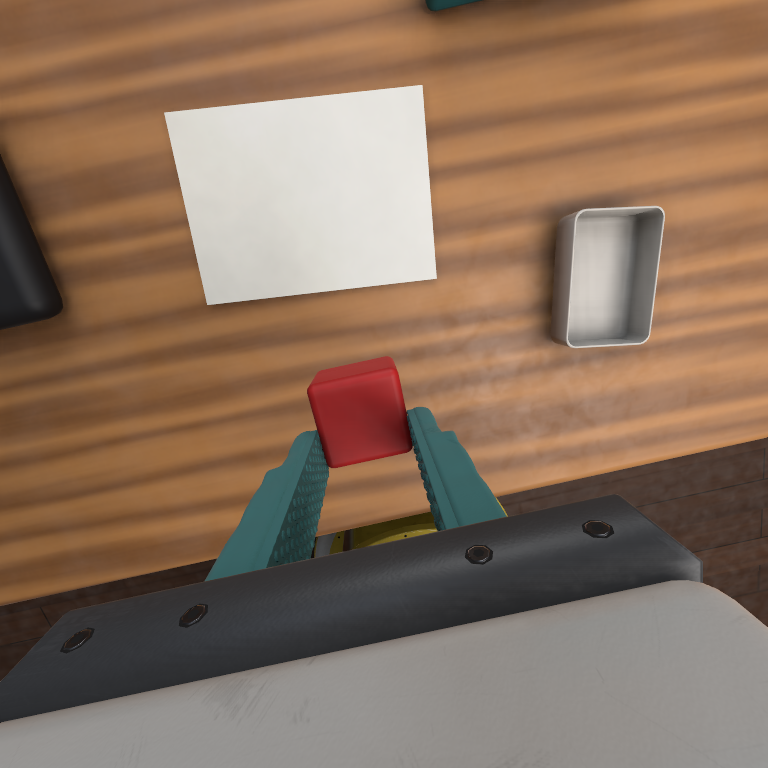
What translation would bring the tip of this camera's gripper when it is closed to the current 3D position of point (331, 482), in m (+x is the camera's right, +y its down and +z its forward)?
(-0.049, 0.079, 0.221)

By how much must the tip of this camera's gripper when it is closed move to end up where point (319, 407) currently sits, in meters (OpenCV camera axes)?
(-0.022, -0.018, -0.012)

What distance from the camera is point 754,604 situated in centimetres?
141.7

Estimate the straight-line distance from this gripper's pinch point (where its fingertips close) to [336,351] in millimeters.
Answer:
200

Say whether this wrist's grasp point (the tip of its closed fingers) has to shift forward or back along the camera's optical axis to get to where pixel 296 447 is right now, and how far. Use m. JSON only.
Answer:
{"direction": "back", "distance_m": 0.022}

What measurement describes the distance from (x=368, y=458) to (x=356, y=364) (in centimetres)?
5.0

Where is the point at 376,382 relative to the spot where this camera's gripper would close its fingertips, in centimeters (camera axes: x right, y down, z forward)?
(0.5, -2.9, -1.3)

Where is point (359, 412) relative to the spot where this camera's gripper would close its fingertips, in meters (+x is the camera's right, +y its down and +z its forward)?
(-0.003, -0.015, -0.010)

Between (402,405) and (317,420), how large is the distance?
0.133ft

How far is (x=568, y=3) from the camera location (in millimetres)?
308

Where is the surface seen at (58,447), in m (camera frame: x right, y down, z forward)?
(-0.336, 0.066, 0.382)

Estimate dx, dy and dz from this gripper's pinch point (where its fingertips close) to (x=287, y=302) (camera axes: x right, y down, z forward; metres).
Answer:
(-0.085, -0.107, 0.173)

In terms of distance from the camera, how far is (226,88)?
31.2 cm

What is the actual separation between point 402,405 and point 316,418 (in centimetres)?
4.1

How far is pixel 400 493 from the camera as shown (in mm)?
411

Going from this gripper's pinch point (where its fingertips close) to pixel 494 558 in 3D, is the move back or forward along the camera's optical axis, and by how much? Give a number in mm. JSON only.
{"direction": "back", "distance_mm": 121}

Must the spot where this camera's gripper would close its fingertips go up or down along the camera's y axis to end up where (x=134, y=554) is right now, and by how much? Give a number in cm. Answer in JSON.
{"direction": "down", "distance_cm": 16.3}

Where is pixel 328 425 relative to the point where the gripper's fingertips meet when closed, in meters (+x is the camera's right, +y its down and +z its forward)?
(-0.018, -0.009, -0.009)

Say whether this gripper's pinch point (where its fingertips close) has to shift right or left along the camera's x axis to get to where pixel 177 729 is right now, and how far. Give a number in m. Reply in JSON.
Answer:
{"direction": "left", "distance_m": 0.017}

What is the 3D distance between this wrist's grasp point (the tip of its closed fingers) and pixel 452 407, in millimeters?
221
